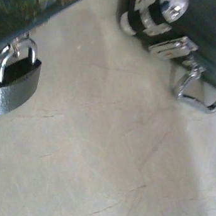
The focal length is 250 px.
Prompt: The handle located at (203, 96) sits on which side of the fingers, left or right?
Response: Right, that's it.

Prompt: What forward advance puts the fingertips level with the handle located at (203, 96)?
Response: Around 239 mm to go.

